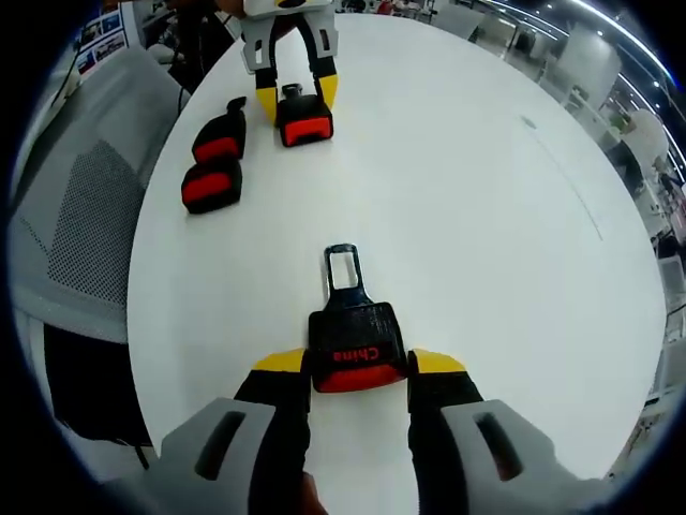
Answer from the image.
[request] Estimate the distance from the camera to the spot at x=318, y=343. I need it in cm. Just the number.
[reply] 11.5
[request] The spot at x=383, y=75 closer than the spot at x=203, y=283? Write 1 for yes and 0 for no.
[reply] 0
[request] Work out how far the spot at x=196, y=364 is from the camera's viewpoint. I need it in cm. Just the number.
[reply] 11.9
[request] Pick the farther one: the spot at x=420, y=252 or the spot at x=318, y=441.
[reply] spot at x=420, y=252
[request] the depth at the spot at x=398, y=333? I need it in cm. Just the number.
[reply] 11.8
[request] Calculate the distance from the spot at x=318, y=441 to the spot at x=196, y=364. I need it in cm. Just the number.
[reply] 9.6
